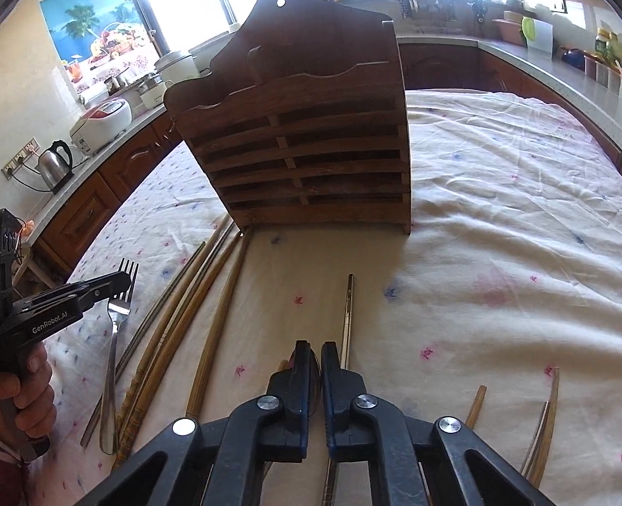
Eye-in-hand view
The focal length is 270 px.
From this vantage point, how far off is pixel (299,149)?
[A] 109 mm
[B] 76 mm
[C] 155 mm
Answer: [C]
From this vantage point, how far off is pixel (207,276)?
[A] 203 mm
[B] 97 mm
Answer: [A]
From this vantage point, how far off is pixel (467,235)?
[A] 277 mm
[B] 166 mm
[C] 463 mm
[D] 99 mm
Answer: [B]
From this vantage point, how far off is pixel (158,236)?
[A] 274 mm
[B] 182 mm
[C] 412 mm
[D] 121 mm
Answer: [A]
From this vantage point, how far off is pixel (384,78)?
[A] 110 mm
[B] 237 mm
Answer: [A]
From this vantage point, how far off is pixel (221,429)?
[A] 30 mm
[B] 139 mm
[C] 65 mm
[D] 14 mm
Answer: [C]
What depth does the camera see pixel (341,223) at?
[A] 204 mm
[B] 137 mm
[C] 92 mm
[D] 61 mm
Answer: [A]
